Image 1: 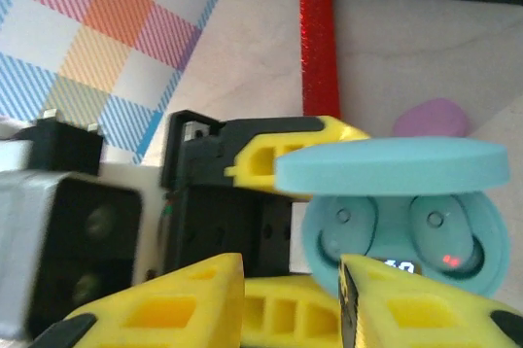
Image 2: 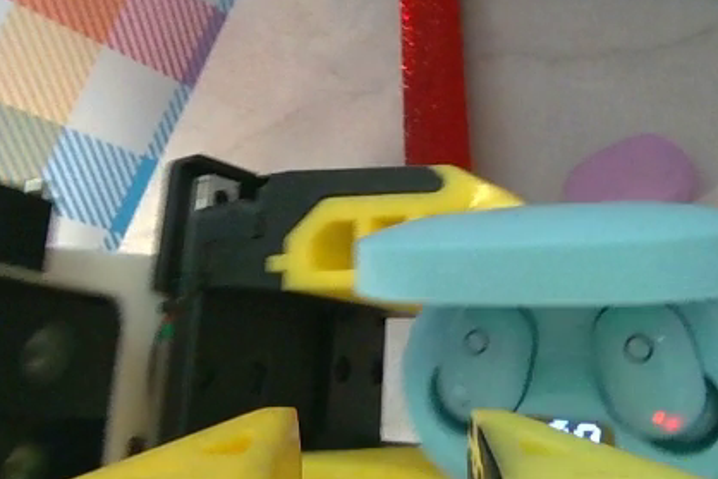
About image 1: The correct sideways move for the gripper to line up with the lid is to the right.
